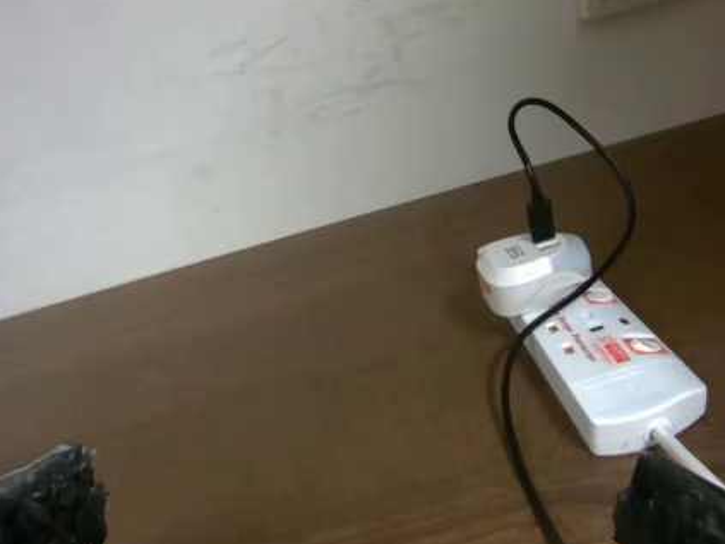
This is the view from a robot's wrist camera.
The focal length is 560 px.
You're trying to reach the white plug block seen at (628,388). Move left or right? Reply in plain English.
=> With the gripper as reference, the white plug block seen at (628,388) sits to the right.
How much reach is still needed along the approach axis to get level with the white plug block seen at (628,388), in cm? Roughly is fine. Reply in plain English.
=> Depth-wise, along the approach, the white plug block seen at (628,388) lies in front of the fingers by 17 centimeters.
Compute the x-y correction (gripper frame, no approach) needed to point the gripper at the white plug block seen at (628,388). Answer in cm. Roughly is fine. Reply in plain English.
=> The in-plane displacement from the gripper axis to the white plug block seen at (628,388) amounts to 14 centimeters to the right and 10 centimeters down.
